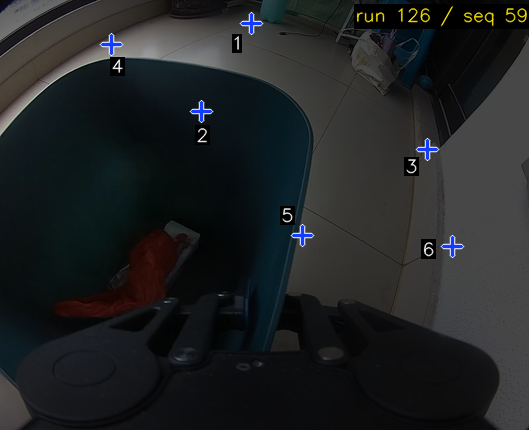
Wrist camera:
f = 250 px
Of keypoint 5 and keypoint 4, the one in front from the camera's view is keypoint 5.
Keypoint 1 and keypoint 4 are 65.0 cm apart.
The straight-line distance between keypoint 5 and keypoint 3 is 47.8 cm.
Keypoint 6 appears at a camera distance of 33.5 cm.
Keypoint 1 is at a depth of 86.8 cm.
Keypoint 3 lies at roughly 55.4 cm from the camera.
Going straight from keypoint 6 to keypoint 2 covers 43.1 cm.
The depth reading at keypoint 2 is 16.5 cm.
